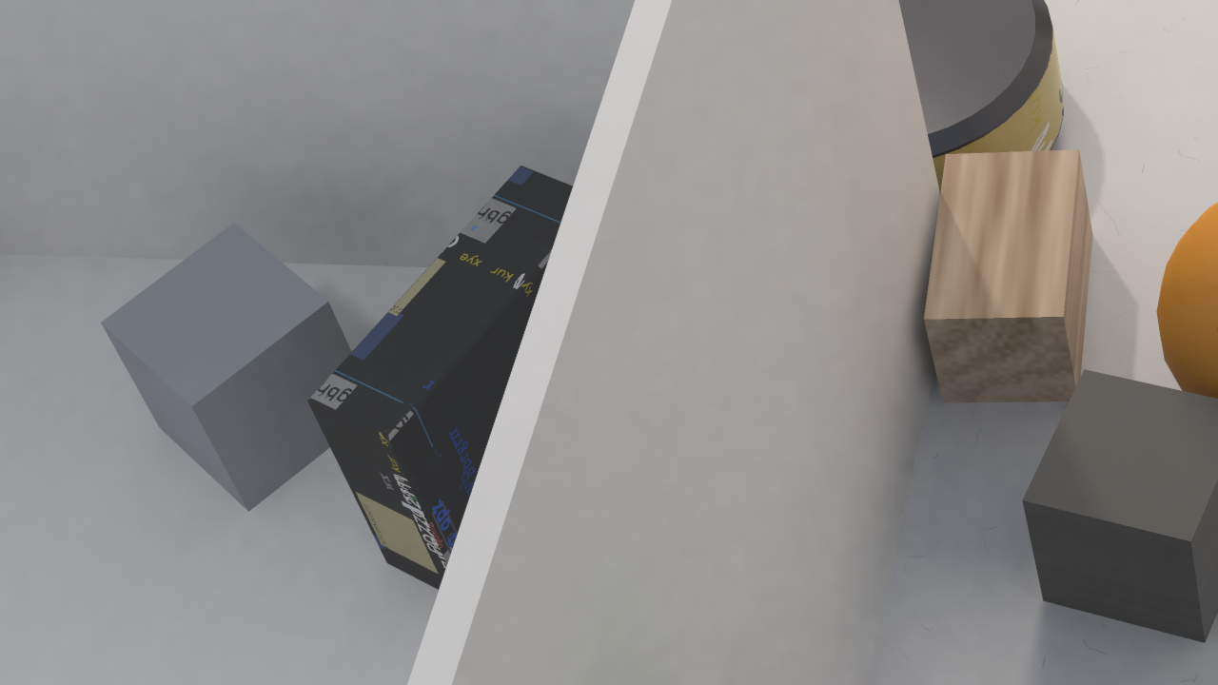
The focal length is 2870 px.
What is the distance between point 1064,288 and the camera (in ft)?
2.31

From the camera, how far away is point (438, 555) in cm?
70.8

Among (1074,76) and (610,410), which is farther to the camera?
(1074,76)

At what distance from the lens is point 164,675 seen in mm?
730

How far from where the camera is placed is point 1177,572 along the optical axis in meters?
0.65

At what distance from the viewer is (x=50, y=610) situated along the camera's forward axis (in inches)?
29.65

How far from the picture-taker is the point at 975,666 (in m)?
0.68

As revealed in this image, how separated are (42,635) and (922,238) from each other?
250 mm

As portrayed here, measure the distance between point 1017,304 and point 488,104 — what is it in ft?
0.48

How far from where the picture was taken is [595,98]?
73.1 cm

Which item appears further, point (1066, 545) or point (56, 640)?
point (56, 640)

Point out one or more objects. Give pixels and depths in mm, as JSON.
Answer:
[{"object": "block", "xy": [1130, 506], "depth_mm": 649}]

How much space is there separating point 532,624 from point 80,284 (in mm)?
395

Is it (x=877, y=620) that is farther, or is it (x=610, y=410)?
(x=877, y=620)

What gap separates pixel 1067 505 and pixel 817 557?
0.06 m

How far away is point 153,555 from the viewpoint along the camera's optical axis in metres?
0.76

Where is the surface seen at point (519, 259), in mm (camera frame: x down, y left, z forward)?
(-20, 22, 700)

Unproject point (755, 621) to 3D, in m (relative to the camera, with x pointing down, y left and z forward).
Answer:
(0.057, -0.030, 0.591)
